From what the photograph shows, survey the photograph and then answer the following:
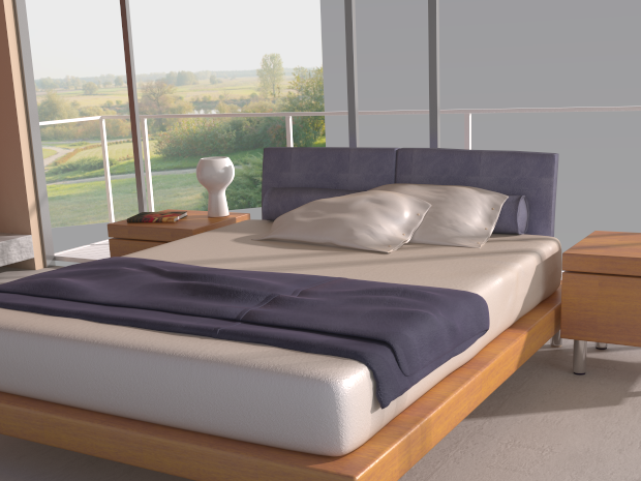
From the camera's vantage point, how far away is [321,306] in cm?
314

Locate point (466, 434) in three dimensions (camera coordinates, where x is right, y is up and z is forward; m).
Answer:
(0.56, -0.75, 3.50)

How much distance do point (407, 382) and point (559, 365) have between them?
169 cm

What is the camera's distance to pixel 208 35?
78.7 feet

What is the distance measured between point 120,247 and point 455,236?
6.77ft

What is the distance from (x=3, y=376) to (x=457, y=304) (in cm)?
162

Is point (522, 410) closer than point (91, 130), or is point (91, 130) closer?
point (522, 410)

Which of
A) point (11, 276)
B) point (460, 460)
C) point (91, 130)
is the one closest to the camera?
point (460, 460)

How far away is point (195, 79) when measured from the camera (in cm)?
2407

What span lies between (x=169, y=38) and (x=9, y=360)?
2142 centimetres

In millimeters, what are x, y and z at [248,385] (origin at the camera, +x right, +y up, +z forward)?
(-210, -423, 2653)

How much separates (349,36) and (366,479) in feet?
11.0

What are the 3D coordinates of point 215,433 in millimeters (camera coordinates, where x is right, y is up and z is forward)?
(-321, -592, 2769)

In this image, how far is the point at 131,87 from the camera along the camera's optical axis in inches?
246

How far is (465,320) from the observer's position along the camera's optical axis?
126 inches

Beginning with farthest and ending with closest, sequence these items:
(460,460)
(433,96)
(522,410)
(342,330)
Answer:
(433,96)
(522,410)
(460,460)
(342,330)

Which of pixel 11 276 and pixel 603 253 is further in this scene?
pixel 11 276

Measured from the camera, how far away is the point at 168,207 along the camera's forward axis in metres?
24.3

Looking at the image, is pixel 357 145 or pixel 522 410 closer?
pixel 522 410

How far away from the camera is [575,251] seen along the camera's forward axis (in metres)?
4.01

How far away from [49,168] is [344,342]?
70.8ft

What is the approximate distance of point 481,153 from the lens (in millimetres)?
4638

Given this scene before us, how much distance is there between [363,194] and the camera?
4502mm
